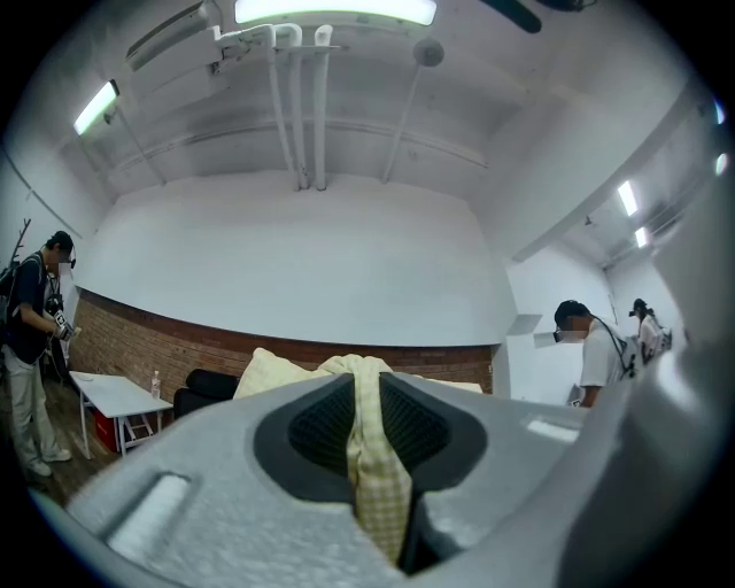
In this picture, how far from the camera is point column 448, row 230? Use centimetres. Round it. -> 156 cm
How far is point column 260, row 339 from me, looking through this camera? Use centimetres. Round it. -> 108 cm
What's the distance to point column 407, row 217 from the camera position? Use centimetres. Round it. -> 152 cm
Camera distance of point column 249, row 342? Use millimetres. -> 1061 mm
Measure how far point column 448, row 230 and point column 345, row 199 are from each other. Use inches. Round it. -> 41 in
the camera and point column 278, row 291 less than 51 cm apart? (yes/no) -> No
